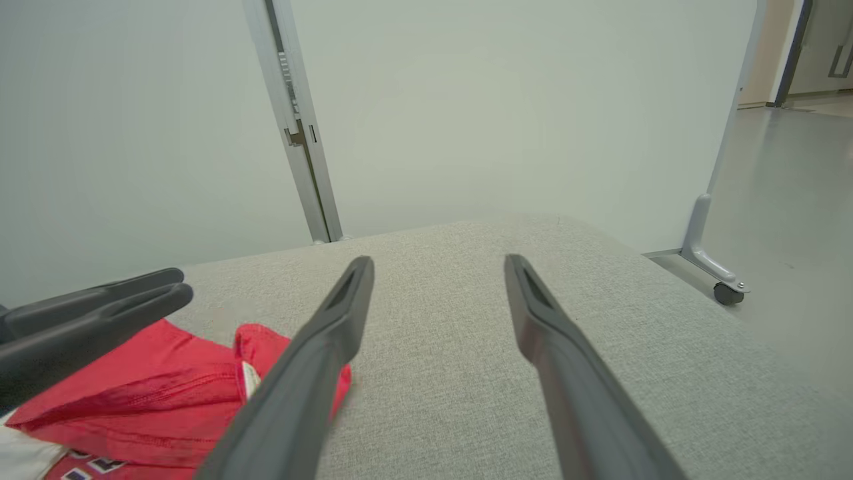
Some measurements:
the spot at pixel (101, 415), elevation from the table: 2.4 centimeters
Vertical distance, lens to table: 21.6 centimeters
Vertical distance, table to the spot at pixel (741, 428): 0.0 centimeters
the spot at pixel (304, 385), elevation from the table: 16.0 centimeters
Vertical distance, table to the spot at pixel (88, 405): 3.7 centimeters
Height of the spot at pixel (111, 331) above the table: 13.3 centimeters
